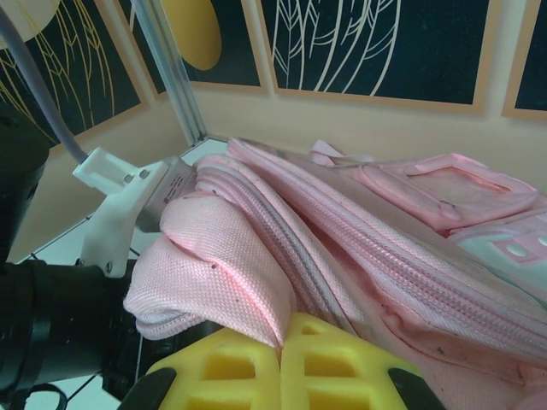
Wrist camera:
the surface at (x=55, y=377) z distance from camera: 15.2 cm.
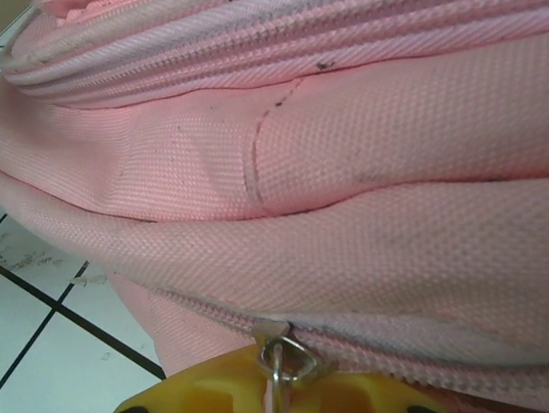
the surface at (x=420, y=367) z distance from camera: 7.8 cm.
